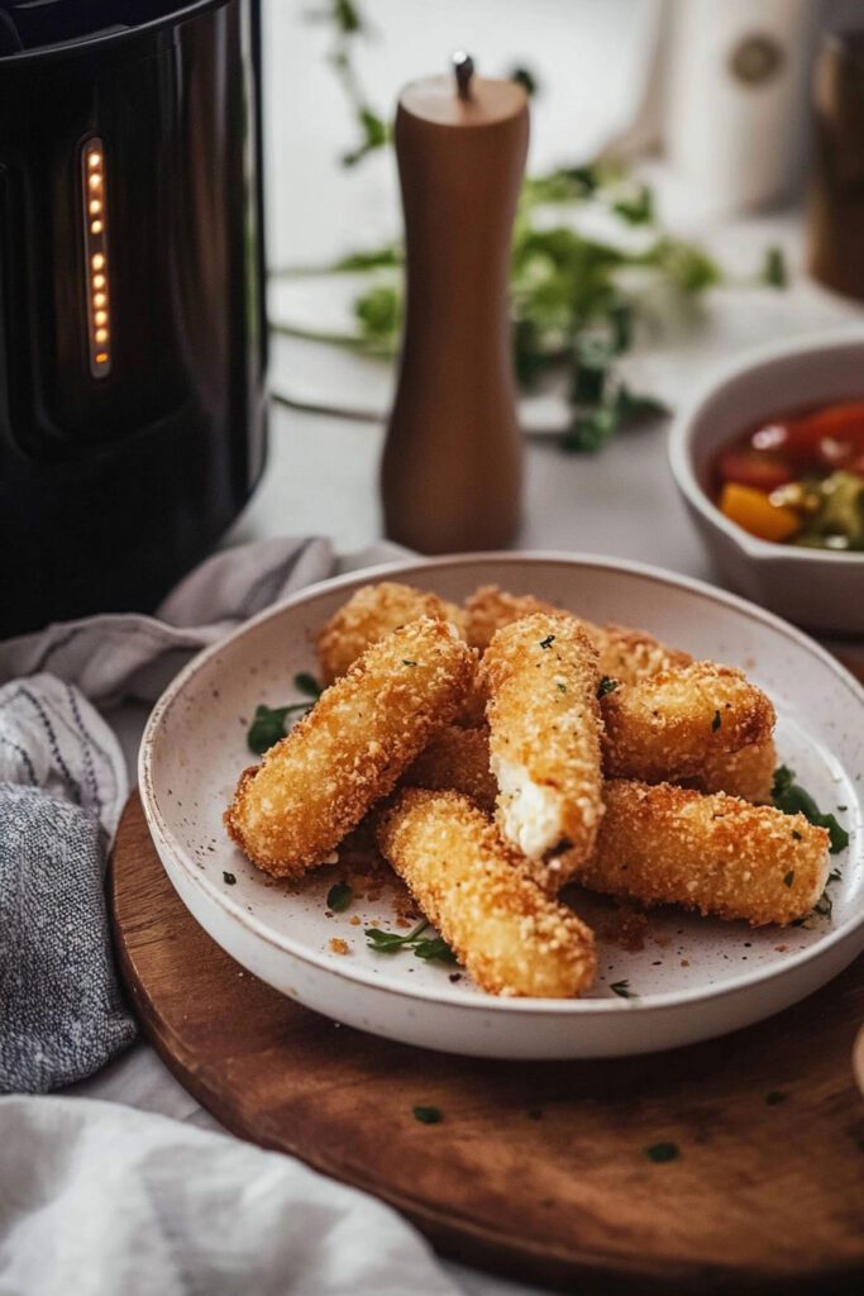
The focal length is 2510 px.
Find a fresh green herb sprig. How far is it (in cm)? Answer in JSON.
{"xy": [410, 943], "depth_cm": 76.1}
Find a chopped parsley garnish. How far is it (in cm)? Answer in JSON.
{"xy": [806, 806], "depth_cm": 81.7}
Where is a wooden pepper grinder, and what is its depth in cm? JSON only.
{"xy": [454, 315], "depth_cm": 92.7}
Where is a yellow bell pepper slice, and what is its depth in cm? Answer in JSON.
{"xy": [758, 514], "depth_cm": 94.8}
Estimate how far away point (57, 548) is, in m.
0.85
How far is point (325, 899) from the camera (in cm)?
77.8
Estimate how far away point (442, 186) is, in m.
0.89
